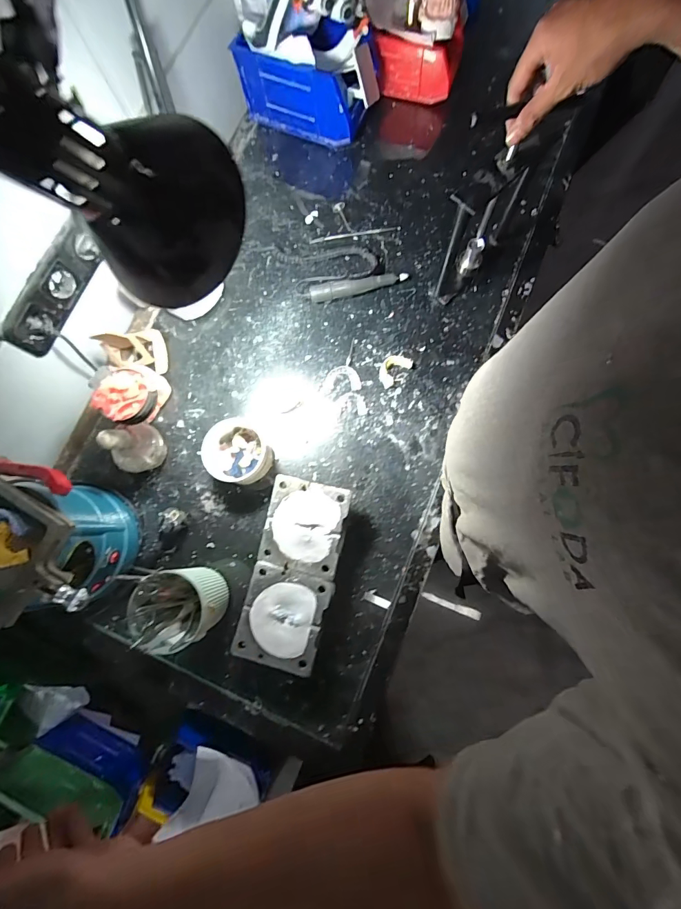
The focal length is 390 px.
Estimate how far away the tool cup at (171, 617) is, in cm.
53.2
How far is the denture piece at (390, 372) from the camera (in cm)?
64.0
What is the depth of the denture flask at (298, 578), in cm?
56.5
